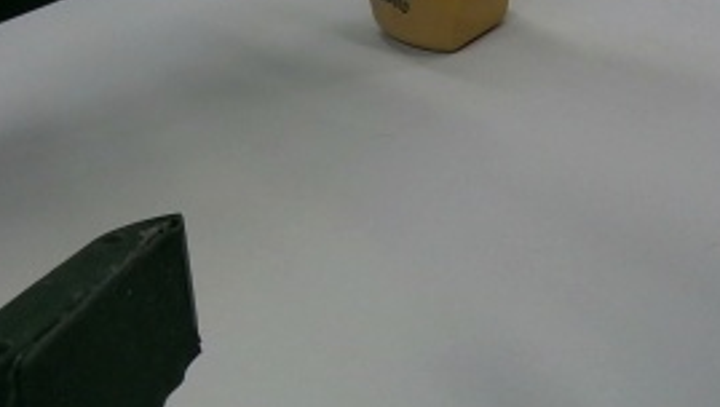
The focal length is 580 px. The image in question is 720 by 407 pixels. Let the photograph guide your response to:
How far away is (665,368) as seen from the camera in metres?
0.157

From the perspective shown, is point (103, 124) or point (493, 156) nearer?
point (493, 156)

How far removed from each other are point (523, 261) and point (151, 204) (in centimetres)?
17.7

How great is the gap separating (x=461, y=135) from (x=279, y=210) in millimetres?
88

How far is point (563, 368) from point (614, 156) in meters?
0.101

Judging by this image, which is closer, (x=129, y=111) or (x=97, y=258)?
(x=97, y=258)

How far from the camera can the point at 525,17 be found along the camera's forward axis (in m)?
0.337

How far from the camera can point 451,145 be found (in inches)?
10.22

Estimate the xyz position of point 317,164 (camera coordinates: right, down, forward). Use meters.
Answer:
(-0.019, -0.018, 0.275)

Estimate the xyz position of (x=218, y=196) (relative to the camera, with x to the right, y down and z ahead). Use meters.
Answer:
(-0.064, -0.003, 0.276)

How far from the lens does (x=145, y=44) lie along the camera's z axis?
44.6cm

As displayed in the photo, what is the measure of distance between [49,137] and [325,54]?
17.0 centimetres

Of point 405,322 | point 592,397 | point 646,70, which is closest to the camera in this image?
point 592,397

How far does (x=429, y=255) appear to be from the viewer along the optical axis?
0.701ft

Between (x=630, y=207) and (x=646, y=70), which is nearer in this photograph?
(x=630, y=207)

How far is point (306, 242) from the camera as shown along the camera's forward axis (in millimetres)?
236

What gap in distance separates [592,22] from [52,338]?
0.319m

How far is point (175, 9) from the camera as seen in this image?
1.609 ft

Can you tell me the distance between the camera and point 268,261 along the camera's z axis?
0.234 meters

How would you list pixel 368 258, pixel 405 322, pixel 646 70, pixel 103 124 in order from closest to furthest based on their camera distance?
1. pixel 405 322
2. pixel 368 258
3. pixel 646 70
4. pixel 103 124

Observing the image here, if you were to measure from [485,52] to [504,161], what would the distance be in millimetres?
101

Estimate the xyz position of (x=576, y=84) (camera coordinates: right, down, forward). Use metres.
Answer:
(0.105, -0.058, 0.272)

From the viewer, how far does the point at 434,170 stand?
25.0cm
